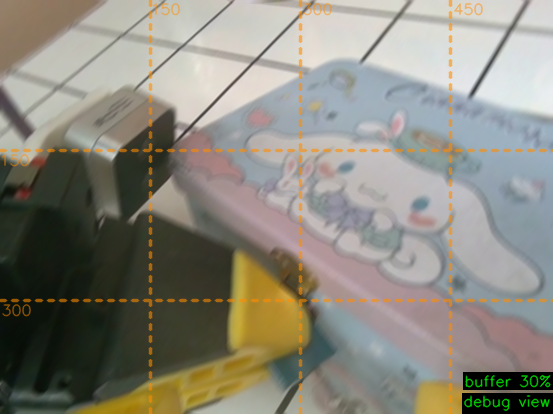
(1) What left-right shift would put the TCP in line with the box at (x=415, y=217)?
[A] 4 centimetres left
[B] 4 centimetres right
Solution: B
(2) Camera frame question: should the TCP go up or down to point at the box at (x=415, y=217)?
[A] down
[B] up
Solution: B
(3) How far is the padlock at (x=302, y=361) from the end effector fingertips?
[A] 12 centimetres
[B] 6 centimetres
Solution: B
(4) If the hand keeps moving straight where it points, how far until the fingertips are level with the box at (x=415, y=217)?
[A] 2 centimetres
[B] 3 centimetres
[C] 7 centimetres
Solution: C
